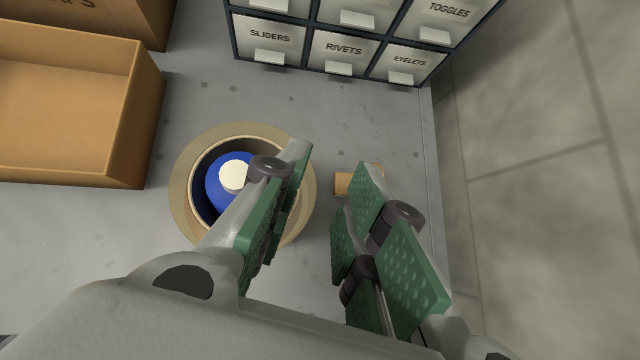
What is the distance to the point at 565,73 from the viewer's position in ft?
0.997

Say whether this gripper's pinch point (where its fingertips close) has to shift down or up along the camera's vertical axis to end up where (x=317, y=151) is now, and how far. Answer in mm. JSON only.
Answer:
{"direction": "up", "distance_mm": 53}

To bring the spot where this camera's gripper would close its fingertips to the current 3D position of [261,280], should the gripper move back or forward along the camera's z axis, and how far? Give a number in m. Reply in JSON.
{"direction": "forward", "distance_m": 0.159}

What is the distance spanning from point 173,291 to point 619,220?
15.39 inches

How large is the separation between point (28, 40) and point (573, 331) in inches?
26.94

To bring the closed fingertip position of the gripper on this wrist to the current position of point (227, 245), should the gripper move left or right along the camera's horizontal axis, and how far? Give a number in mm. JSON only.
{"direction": "left", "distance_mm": 20}

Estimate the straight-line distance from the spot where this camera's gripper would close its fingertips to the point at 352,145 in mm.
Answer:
240

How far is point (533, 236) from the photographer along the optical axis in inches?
12.86

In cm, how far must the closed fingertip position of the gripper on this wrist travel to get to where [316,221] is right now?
19.3

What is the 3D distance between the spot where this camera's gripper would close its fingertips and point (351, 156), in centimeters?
23.1

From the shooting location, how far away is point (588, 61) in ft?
0.925

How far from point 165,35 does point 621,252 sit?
0.588m

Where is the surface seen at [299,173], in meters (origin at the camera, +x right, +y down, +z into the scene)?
(-0.008, -0.002, 0.092)

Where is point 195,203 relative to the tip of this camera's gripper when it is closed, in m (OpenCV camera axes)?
(-0.090, 0.004, 0.046)

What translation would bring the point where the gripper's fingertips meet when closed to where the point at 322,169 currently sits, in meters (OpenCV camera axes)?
(0.003, -0.027, 0.208)

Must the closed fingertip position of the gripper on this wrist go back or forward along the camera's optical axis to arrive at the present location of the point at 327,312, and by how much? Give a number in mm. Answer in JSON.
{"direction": "forward", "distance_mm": 164}

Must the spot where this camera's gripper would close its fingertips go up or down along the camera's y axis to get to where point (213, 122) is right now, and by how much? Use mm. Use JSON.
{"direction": "up", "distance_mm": 90}

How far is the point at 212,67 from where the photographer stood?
34.2cm

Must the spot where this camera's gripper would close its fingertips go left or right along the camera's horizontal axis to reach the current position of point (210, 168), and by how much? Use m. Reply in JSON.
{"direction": "left", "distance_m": 0.077}

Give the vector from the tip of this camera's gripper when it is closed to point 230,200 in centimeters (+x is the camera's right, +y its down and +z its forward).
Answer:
(-6.1, 0.1, 3.3)
